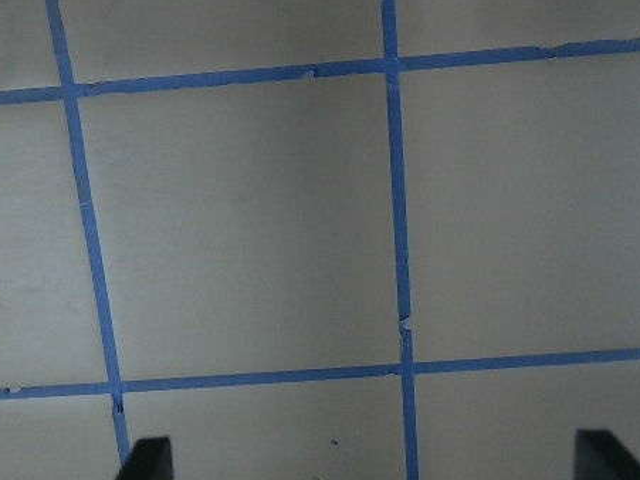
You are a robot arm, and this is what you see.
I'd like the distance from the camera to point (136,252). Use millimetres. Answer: 519 mm.
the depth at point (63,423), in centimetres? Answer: I'd say 56.1 cm.
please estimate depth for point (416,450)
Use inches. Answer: 22.0 in.
